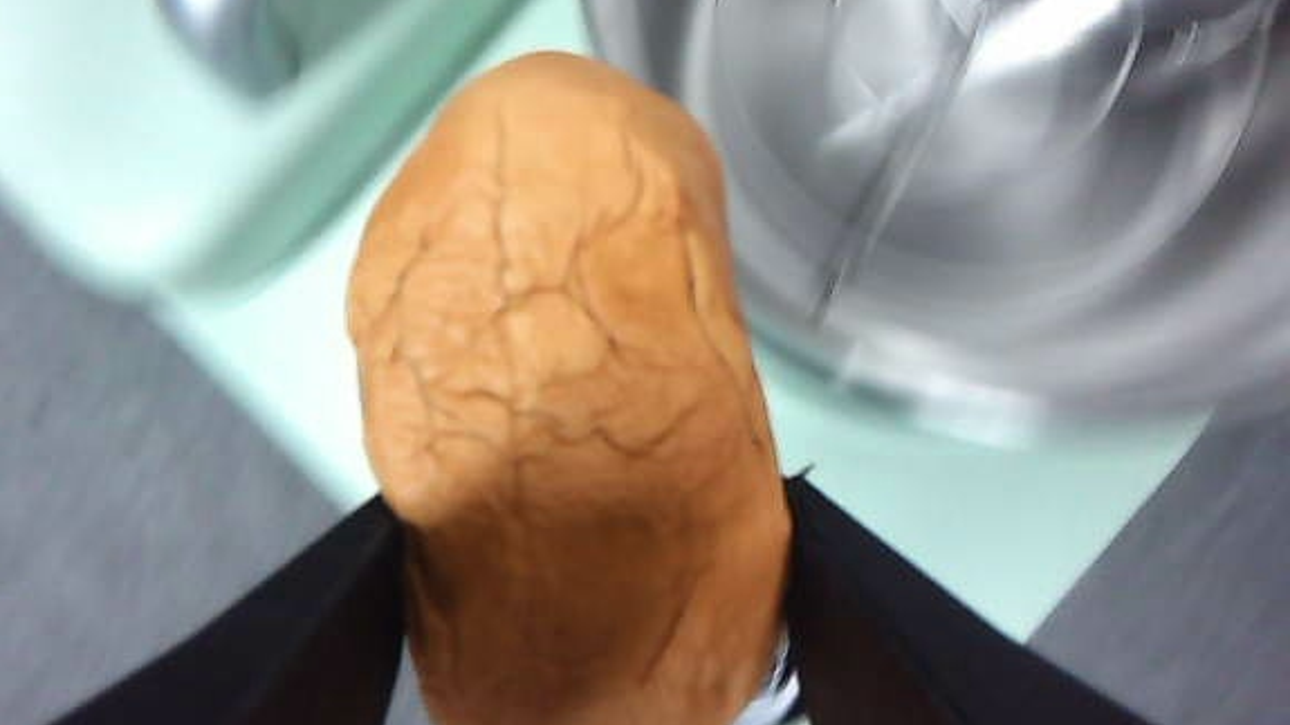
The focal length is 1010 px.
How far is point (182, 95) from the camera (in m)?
0.219
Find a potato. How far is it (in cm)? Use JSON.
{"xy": [568, 438], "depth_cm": 10.6}
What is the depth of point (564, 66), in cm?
12.3
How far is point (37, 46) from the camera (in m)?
0.226
